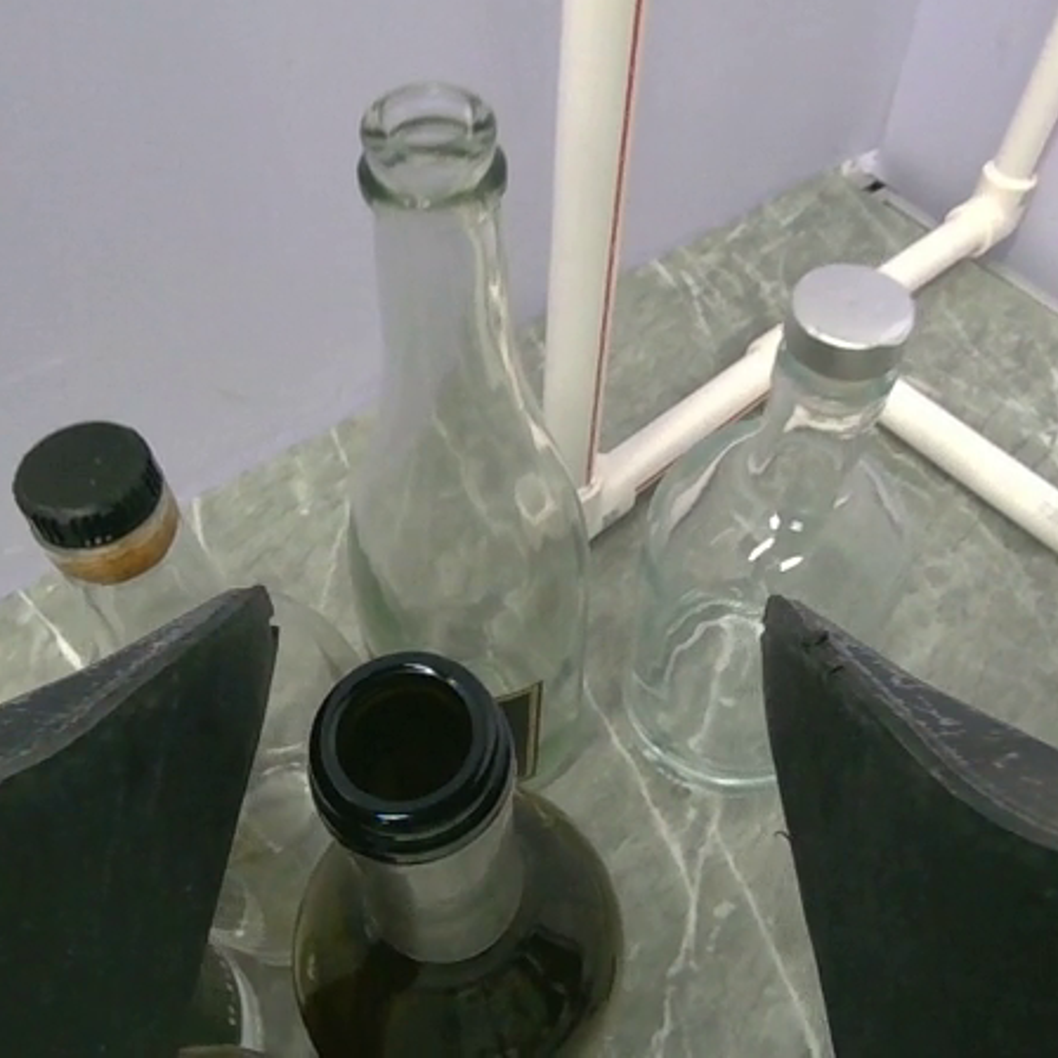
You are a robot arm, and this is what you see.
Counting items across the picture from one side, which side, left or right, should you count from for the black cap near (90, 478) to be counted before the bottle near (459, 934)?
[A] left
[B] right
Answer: A
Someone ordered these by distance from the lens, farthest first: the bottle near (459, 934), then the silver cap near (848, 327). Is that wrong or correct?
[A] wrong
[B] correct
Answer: A
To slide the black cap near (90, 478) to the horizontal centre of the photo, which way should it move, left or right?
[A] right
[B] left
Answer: A
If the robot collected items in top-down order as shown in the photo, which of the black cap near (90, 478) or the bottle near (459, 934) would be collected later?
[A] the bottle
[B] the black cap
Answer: A
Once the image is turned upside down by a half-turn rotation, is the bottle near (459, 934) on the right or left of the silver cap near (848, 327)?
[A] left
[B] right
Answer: B
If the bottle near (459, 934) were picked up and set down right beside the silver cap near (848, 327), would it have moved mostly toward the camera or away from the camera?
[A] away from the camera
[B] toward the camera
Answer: A
